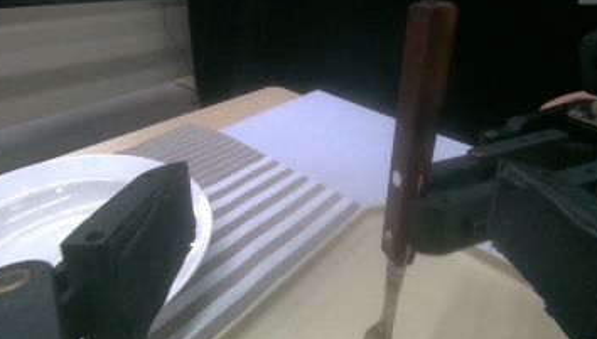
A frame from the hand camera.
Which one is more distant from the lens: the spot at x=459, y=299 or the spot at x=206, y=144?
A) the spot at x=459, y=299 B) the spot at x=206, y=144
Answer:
B
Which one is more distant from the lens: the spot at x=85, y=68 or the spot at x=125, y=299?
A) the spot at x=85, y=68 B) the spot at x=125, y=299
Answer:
A
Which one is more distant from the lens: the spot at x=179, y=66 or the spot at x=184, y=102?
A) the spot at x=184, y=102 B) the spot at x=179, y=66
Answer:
A
